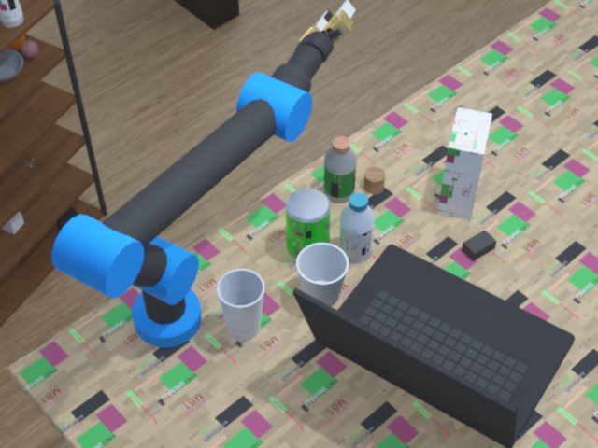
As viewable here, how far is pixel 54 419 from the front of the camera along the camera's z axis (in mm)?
1529

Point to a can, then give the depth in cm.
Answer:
[306,219], 163.5 cm

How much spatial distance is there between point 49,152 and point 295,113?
4.257 feet

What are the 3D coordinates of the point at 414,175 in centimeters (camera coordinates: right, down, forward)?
(20.9, -8.7, 184.4)

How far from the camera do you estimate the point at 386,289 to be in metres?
1.67

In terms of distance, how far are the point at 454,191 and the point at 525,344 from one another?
11.50 inches

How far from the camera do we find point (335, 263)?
65.01 inches

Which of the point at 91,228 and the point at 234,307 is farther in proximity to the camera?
the point at 234,307

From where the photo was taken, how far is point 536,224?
177.1 cm

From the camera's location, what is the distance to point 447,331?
1.61 meters

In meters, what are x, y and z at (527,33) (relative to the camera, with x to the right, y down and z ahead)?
(0.470, -0.393, 2.096)

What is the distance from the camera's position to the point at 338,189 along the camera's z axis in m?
1.77

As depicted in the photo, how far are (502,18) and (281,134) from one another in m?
2.17

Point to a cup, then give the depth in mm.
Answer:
(241,294), 1611 mm

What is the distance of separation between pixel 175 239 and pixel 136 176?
0.900ft

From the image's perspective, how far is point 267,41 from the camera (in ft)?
11.30

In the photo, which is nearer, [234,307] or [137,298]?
[234,307]

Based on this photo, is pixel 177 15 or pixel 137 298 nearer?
pixel 137 298

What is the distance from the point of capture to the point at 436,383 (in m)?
1.40
